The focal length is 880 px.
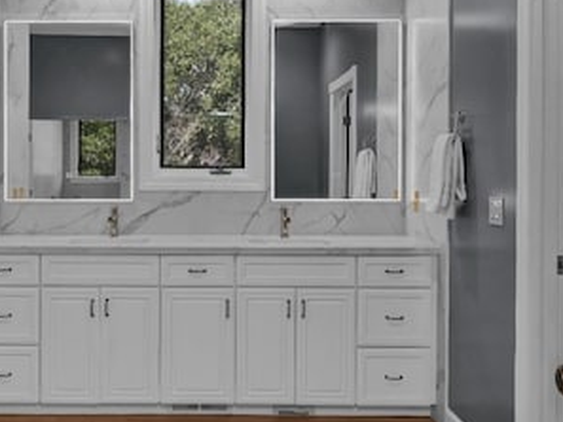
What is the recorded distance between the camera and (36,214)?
4894 mm

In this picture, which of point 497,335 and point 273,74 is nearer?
point 497,335

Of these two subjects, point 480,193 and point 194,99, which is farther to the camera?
point 194,99

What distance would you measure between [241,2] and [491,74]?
188cm

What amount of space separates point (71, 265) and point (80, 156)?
2.81ft

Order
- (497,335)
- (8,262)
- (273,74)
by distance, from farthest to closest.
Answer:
(273,74) → (8,262) → (497,335)

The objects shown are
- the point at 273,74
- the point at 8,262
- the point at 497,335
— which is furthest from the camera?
the point at 273,74

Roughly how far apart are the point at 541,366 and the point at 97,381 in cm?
218

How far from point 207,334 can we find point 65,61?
69.6 inches

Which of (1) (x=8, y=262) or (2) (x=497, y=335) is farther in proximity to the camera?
(1) (x=8, y=262)

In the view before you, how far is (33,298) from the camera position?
14.0 feet

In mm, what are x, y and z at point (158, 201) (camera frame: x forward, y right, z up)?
(4948, -697, 53)

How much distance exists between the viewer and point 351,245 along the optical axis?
444 cm

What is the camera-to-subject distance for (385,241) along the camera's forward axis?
461 centimetres

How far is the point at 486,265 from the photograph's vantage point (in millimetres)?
3694

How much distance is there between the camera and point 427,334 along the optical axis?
4438 millimetres

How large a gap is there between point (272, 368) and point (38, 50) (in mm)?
2203

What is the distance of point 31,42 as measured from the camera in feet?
16.1

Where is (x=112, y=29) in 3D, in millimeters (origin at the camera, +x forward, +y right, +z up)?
(4931, -946, 1017)

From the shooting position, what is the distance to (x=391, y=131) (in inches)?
197

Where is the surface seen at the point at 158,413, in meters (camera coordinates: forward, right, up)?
(4.45, -0.63, -1.04)

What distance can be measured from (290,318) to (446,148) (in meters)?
1.16

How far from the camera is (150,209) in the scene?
16.2 feet
